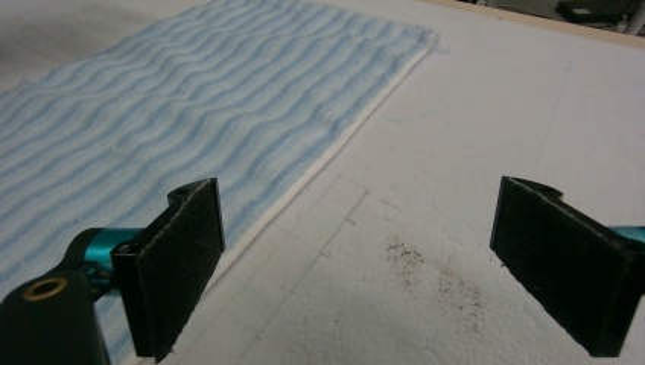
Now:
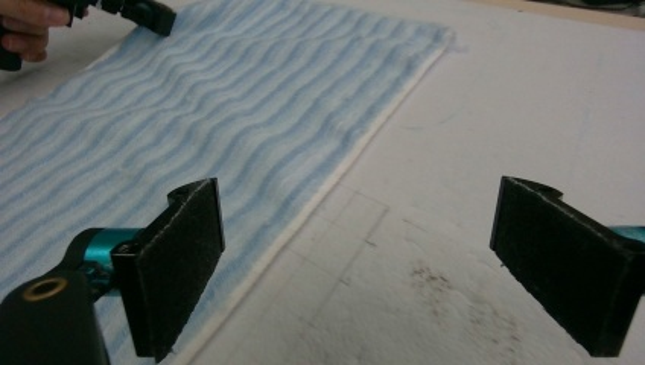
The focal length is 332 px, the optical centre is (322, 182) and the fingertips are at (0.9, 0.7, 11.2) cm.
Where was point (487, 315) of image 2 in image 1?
[454, 285]
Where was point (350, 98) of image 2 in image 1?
[339, 91]
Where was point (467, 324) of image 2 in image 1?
[436, 293]
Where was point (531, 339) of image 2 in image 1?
[492, 306]
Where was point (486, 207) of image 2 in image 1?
[459, 192]
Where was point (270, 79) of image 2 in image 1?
[262, 72]
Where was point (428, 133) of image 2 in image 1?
[409, 124]
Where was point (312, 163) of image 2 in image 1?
[300, 148]
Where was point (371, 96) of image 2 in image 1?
[359, 90]
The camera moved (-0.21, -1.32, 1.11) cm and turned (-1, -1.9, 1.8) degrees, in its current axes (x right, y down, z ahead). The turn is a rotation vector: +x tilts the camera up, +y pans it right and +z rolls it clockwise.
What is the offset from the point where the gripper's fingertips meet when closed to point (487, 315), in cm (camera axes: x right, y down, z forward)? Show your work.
Match in image 1: (454, 285)
Lens distortion: small
Corrected for the turn = (454, 285) rotated by (1, 1.9, -1.8) degrees = (469, 276)
Disparity in y = 276 - 315 = -39 px
Pixels from centre = 276 - 182 = 94 px
Depth = (focal length * move down - pixels from centre * move ahead) / disparity = (332 * (-1.32) - 94 * 1.11) / (-39) = (-438.24 - 104.34) / (-39) = -542.58 / (-39) = 13.9 cm
Right of the camera ~ 7.0 cm
Down from the camera ~ 5.7 cm
Offset = (right, down, depth) - fingertips = (7.0, 5.7, 13.9) - (0.9, 0.7, 11.2) = (6.1, 5.0, 2.7) cm
Would closing now pinch that exact spot? no
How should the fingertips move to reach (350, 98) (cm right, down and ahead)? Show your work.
Match in image 1: (339, 91)
Lens distortion: small
Corrected for the turn = (339, 91) rotated by (1, 1.9, -1.8) degrees = (347, 84)
Disparity in y = 84 - 98 = -14 px
Pixels from centre = 84 - 182 = -98 px
Depth = (focal length * move down - pixels from centre * move ahead) / disparity = (332 * (-1.32) - (-98) * 1.11) / (-14) = (-438.24 - (-108.78)) / (-14) = -329.46 / (-14) = 23.5 cm
Right of the camera = (x - centre x) * depth / focal length = (350 - 322) * 23.5 / 332 = 2.0 cm
Down from the camera = (y - centre y) * depth / focal length = (98 - 182) * 23.5 / 332 = -5.9 cm
Offset = (right, down, depth) - fingertips = (2.0, -5.9, 23.5) - (0.9, 0.7, 11.2) = (1.1, -6.6, 12.3) cm
Would closing now pinch that exact spot? no
